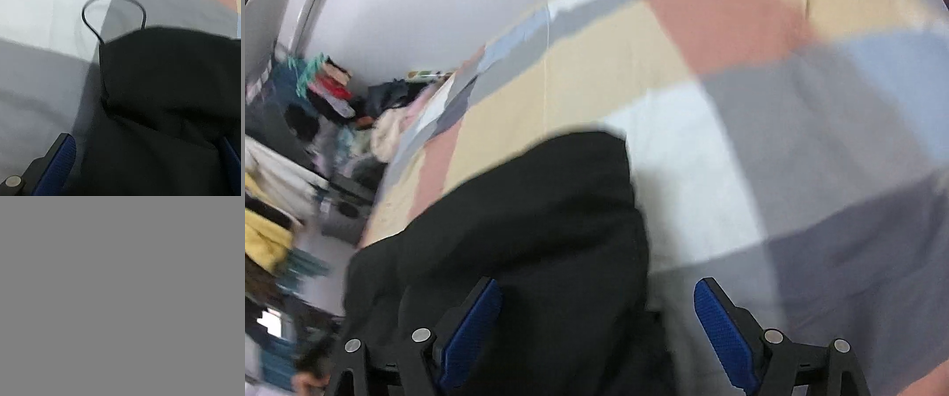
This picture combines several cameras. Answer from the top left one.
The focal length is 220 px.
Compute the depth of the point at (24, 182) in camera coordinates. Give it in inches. 2.9 in
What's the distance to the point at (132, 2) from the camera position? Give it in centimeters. 21.3 cm
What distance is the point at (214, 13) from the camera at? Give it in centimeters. 23.6 cm
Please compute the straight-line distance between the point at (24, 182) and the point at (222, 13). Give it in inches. 10.5 in
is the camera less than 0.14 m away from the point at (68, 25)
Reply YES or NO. NO
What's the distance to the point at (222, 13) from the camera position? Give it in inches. 9.4 in
